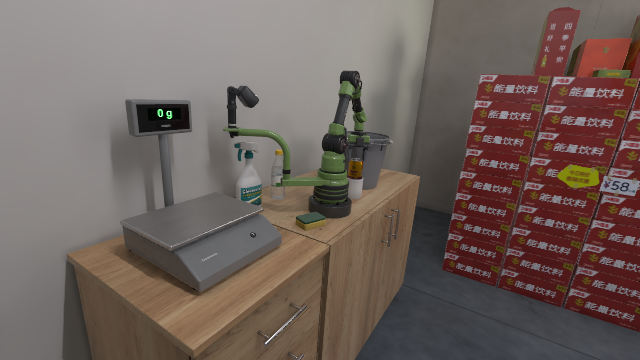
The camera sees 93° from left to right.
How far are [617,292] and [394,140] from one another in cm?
194.5

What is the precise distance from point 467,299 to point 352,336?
1141 mm

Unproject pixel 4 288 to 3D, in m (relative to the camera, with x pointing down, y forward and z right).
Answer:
(0.265, 0.740, -0.772)

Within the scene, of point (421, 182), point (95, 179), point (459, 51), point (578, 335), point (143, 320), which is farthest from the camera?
point (421, 182)

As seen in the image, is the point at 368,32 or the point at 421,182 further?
the point at 421,182

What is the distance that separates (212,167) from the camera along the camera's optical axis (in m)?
1.199

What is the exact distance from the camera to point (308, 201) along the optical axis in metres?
1.231

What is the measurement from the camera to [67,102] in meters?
0.771

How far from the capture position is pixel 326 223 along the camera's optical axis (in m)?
1.125

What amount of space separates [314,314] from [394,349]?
901 millimetres

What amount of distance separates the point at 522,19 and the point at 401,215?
2.554 metres

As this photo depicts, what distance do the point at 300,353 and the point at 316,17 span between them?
1522 mm

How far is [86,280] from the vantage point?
825mm

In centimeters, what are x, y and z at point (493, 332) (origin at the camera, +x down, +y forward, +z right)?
(91.0, 180.7, 103.6)

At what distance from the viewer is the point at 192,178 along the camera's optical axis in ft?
3.710

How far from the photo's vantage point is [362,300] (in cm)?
138.1

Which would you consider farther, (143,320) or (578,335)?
(578,335)

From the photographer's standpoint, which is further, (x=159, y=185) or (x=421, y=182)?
(x=421, y=182)

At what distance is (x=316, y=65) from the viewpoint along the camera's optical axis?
165.4cm

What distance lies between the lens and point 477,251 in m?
2.258

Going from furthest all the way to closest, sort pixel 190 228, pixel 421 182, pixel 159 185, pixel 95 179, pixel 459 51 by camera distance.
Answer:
pixel 421 182
pixel 459 51
pixel 159 185
pixel 95 179
pixel 190 228

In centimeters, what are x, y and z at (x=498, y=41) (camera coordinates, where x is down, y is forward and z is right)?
(-137.3, 300.0, 176.9)

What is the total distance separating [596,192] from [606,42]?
0.975 metres
